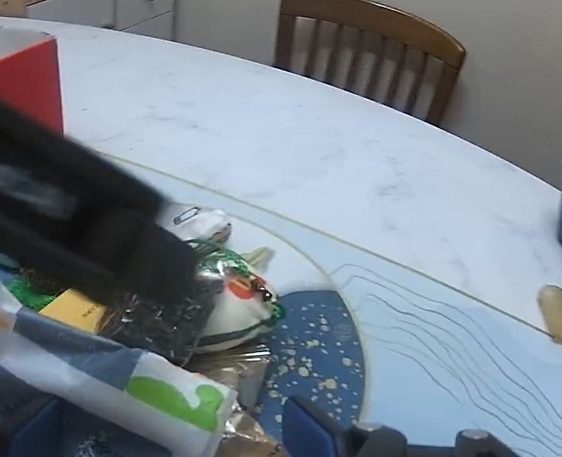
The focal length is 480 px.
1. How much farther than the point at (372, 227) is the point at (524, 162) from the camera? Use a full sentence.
The extra depth of the point at (524, 162) over the point at (372, 227) is 31.6 inches.
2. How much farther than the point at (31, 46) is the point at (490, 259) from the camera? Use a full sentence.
The extra depth of the point at (490, 259) over the point at (31, 46) is 3.9 inches.
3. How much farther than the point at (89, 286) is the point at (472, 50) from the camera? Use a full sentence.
The extra depth of the point at (472, 50) over the point at (89, 286) is 39.7 inches.
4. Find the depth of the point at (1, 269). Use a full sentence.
By my estimate, the point at (1, 269) is 10.5 inches from the camera.
